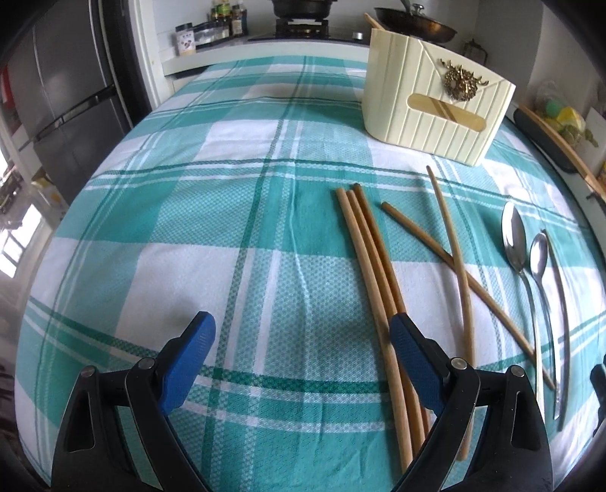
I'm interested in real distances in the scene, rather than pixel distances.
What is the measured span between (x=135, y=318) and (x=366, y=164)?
8.86 inches

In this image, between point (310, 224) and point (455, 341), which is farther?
point (310, 224)

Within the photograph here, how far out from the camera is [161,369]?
64 mm

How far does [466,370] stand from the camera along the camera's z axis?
2.36 inches

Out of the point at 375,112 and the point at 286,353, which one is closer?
the point at 286,353

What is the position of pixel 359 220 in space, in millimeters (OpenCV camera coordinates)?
(41, -21, 161)

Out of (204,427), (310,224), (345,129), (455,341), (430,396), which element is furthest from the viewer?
(345,129)

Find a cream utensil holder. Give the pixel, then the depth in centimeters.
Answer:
(436,102), 17.0 centimeters

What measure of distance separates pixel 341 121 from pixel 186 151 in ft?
0.60

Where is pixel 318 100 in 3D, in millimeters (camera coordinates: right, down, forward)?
(25, -218, 289)

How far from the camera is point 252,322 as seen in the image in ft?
0.40

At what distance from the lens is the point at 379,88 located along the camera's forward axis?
0.19m

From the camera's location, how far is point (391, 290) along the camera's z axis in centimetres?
13.3

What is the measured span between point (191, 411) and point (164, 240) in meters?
0.12

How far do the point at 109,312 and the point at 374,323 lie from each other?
0.578 ft

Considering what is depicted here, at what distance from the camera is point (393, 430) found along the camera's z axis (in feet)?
0.29

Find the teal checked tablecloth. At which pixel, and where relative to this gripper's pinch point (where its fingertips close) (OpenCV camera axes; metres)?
(189, 212), offset (-0.087, -0.065, 0.037)

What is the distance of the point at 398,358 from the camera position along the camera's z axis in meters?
0.11

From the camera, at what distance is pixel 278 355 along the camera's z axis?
114mm

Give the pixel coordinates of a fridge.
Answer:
[64, 87]
